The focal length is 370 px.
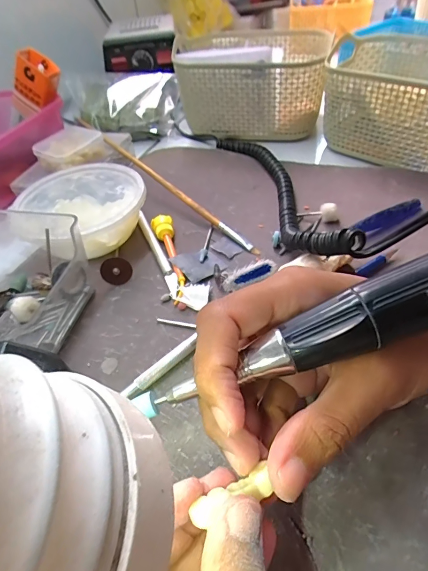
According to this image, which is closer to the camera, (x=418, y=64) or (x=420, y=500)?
(x=420, y=500)

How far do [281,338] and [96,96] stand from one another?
43.6cm

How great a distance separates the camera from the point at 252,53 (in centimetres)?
36.5

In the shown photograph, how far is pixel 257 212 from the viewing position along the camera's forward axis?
0.34 m

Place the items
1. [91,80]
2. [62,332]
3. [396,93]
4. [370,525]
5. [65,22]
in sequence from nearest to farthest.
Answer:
[370,525]
[62,332]
[396,93]
[91,80]
[65,22]

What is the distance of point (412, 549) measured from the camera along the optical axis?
0.16 m

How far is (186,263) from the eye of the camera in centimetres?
28.6

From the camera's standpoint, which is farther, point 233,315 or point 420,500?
point 420,500

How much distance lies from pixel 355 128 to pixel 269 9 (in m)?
0.55

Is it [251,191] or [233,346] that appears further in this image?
[251,191]

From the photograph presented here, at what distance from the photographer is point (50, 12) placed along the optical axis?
1.768ft

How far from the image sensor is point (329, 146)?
40.4 cm

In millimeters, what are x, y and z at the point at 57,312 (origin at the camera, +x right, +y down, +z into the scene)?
(-109, 18, 261)

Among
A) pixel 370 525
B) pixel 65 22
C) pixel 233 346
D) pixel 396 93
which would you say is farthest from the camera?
pixel 65 22

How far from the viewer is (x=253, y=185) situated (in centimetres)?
36.7

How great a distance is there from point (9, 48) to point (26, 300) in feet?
1.74

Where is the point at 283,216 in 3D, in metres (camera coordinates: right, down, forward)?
(0.057, -0.056, 0.305)

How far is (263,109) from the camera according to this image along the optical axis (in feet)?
1.31

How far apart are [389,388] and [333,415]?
0.03 metres

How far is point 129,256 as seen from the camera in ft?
1.01

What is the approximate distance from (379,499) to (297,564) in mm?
47

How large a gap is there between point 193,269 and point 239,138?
8.92 inches

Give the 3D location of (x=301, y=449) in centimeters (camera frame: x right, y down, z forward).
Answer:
(3.1, 5.8, 13.3)
